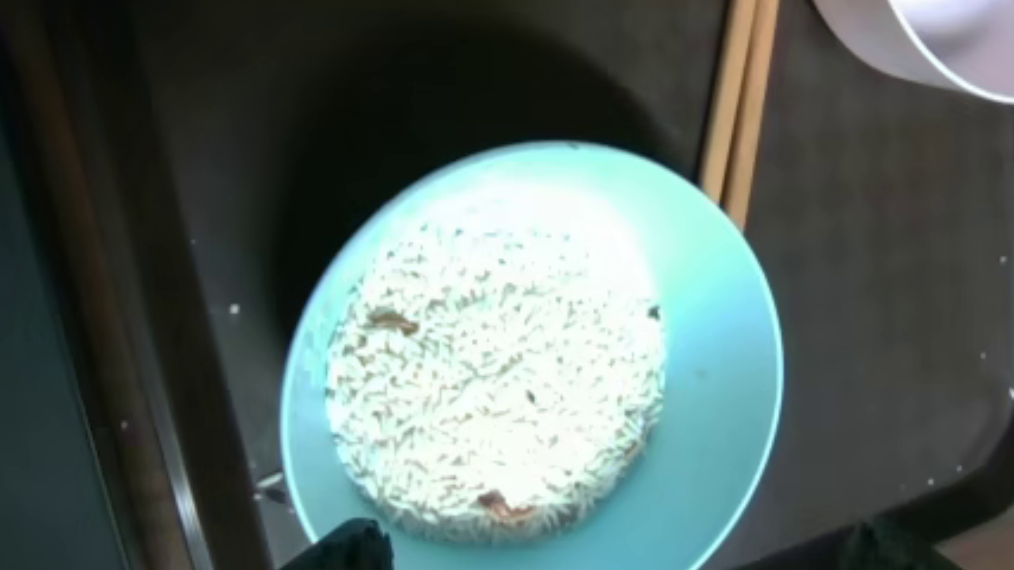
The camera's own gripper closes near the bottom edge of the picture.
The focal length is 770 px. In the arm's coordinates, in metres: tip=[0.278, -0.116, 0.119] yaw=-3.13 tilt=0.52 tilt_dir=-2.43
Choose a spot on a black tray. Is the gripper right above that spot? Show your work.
Black tray: pixel (314, 46)
Where the gripper would land: (433, 362)
Gap right in the picture ≈ -0.025 m
Gap up in the picture ≈ 0.078 m
Picture right, in the arm's axes = (cos(yaw), sin(yaw)) = (cos(-3.13), sin(-3.13)) = (-1.000, -0.012)
Picture up, in the arm's axes = (-sin(yaw), cos(yaw)) = (0.012, -1.000)
Move = gap right × picture right + gap up × picture up = -0.025 × (-1.000, -0.012) + 0.078 × (0.012, -1.000) = (0.026, -0.078) m
New position = tip + move = (0.278, -0.116) + (0.026, -0.078) = (0.304, -0.194) m
Distance to move = √(0.026² + (-0.078)²) = 0.082 m
Lined up (within 0.02 m)? 0.082 ≥ 0.02, so no
